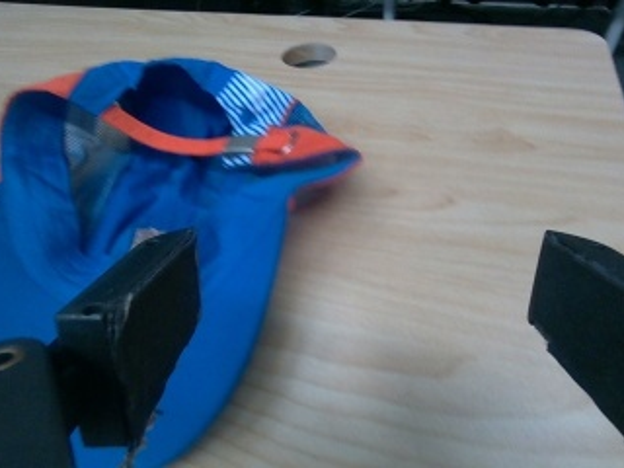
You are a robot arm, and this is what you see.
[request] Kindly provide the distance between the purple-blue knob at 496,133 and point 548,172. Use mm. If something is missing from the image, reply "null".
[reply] null
[request] Compute the depth of point 429,369 in camera coordinates. Use mm.
[reply] 178 mm
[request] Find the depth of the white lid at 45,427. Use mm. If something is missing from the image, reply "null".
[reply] null
